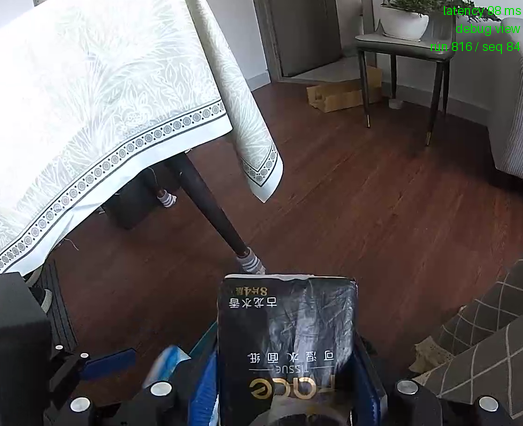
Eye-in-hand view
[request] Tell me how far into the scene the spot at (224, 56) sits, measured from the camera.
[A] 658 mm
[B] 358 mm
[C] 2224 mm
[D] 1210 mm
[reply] [B]
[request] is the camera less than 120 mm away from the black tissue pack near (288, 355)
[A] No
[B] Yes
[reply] [B]
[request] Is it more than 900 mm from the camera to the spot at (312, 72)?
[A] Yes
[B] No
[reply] [A]
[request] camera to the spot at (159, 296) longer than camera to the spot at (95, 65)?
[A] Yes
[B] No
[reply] [A]
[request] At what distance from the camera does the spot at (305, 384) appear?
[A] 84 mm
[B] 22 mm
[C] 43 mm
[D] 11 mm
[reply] [A]
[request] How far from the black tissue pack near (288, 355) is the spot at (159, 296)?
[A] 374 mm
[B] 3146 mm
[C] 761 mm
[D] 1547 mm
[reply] [C]
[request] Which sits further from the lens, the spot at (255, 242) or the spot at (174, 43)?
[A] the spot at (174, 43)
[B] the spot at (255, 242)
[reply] [B]
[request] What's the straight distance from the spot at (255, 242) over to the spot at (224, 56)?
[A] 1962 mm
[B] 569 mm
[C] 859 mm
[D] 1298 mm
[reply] [B]
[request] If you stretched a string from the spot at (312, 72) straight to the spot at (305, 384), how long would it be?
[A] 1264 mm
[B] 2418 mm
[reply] [B]
